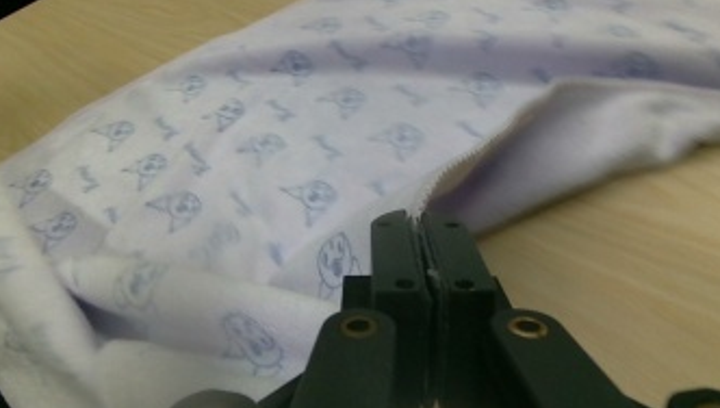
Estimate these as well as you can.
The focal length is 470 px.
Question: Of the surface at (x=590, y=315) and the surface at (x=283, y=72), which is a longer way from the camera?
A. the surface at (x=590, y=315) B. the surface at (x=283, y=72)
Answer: B

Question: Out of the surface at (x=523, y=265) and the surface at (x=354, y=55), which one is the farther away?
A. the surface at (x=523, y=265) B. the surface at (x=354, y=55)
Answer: B

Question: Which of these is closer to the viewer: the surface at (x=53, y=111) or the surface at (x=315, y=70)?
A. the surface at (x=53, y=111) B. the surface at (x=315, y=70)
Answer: B

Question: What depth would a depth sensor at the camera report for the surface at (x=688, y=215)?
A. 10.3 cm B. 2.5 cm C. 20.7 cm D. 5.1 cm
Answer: C

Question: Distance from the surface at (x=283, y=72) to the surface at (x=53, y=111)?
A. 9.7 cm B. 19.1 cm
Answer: B

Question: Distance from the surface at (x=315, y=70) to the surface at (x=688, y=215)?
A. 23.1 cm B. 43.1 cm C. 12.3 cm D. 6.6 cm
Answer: A

